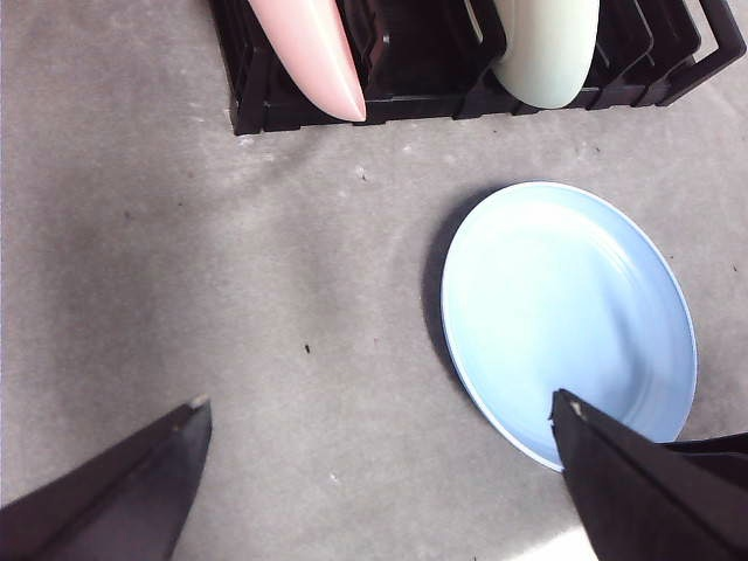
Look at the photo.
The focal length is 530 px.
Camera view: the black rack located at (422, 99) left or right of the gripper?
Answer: Looks like right.
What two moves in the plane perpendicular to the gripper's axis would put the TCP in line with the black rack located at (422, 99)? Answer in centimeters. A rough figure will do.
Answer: To line the gripper up with the black rack located at (422, 99) in its own frame, it should move 3 cm to the right and 6 cm up.
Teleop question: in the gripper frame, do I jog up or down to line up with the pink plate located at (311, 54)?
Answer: For pointing at the pink plate located at (311, 54), the required vertical shift in the tool frame is up.
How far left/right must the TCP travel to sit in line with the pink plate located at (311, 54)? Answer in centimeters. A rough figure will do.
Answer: 3 cm to the left.
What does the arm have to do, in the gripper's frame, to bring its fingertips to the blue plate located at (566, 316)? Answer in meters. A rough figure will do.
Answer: The hand-frame displacement from the fingertips to the blue plate located at (566, 316) is 0.13 m to the right, 0.09 m down and 0.25 m forward.
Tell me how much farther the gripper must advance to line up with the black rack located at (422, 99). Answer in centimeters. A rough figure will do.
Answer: It's 28 cm.
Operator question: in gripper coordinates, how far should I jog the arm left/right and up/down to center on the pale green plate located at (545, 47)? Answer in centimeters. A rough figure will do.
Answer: To line the gripper up with the pale green plate located at (545, 47) in its own frame, it should move 9 cm to the right and 9 cm up.
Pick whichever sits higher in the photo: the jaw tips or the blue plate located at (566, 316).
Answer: The blue plate located at (566, 316) is higher in the photo.
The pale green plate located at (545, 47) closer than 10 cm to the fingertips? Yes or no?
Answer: No
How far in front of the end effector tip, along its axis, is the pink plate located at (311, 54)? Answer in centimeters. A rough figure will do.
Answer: Estimated 15 cm.
